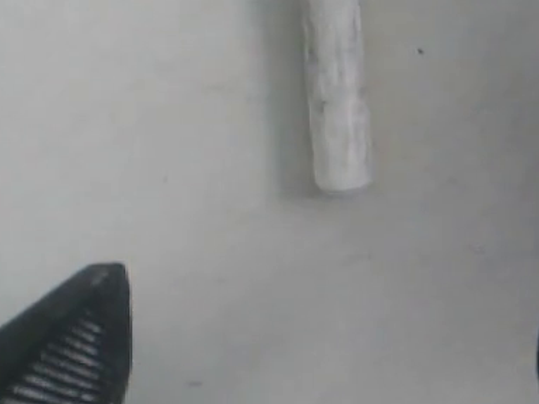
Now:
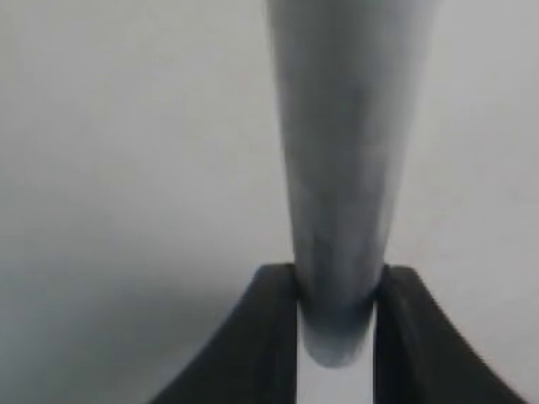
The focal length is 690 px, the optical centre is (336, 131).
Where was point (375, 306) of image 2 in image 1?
on the gripper
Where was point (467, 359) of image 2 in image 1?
on the gripper
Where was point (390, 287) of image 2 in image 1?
on the gripper
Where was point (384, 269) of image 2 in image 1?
on the gripper
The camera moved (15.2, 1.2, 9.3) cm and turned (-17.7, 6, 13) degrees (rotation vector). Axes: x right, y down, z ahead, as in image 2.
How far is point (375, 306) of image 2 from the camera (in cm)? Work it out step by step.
Match in image 1: it moves with the camera, so can't triangulate
Depth by eye ≈ 10.9 cm
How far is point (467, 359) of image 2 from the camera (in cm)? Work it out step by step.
Match in image 1: it moves with the camera, so can't triangulate
Depth by eye ≈ 8.6 cm
